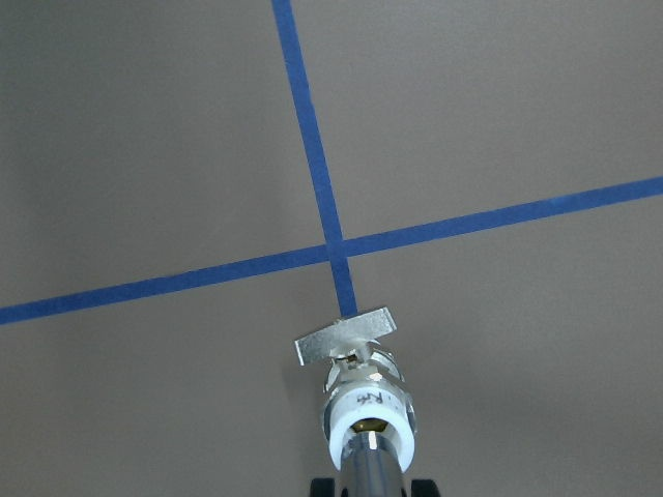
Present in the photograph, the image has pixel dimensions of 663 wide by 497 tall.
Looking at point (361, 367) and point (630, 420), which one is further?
point (630, 420)

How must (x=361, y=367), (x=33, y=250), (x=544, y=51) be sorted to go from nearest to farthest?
(x=361, y=367), (x=544, y=51), (x=33, y=250)

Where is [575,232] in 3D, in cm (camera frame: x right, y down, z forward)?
(13.6, -0.8, 26.7)

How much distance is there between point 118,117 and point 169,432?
0.611 ft

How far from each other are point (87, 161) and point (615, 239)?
30.0cm

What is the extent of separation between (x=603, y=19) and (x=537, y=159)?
8.1 centimetres

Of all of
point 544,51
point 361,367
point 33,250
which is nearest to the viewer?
point 361,367

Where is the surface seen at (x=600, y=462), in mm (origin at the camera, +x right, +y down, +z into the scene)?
(159, 128, 282)

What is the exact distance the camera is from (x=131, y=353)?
0.282 metres

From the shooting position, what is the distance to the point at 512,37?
256 millimetres

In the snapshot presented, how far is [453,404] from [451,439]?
0.86 inches

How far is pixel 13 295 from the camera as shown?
280 mm

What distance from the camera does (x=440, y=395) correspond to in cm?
28.0

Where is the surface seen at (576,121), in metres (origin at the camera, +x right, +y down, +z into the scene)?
(0.134, -0.068, 0.260)

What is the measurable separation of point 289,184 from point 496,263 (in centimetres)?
12.5

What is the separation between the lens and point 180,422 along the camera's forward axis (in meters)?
0.286

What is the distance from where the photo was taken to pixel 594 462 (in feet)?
0.925

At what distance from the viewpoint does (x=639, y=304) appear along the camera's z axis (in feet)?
0.888

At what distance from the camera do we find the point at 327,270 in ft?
0.897

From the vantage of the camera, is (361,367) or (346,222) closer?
(361,367)

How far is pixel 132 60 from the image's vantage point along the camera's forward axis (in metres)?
0.263

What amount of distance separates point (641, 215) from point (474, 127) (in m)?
0.105
